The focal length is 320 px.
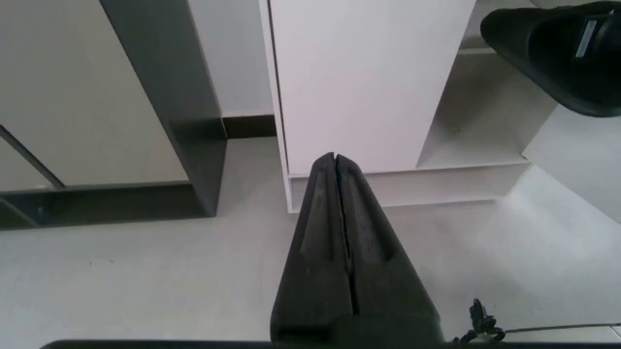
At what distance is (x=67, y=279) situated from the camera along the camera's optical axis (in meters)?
0.605

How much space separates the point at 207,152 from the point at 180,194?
0.378ft

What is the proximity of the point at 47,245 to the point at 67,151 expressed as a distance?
280 millimetres

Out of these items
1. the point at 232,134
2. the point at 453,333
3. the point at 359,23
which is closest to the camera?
the point at 359,23

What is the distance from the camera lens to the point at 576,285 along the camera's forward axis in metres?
0.582

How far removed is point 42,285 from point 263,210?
1.441 feet

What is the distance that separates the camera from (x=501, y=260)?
0.615m

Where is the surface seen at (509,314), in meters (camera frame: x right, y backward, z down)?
(0.352, -0.553, 0.238)

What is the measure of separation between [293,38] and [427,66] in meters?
0.180

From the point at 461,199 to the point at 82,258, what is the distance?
78.5 cm

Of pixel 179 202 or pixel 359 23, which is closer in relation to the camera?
pixel 359 23

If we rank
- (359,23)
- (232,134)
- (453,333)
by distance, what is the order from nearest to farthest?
(359,23) → (453,333) → (232,134)

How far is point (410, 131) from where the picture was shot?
50.8cm

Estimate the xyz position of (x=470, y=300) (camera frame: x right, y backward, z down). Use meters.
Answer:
(0.289, -0.568, 0.218)

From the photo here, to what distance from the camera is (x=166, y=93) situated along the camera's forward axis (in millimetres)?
479

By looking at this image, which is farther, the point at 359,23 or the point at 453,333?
the point at 453,333

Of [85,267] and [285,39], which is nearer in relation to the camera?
[285,39]

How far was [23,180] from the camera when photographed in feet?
1.803

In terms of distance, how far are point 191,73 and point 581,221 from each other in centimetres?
84.4

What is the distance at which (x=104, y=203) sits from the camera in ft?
2.236

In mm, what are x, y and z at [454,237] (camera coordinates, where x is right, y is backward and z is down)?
(296, -646, 120)

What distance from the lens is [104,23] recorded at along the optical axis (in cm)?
35.9

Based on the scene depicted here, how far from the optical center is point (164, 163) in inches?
21.24
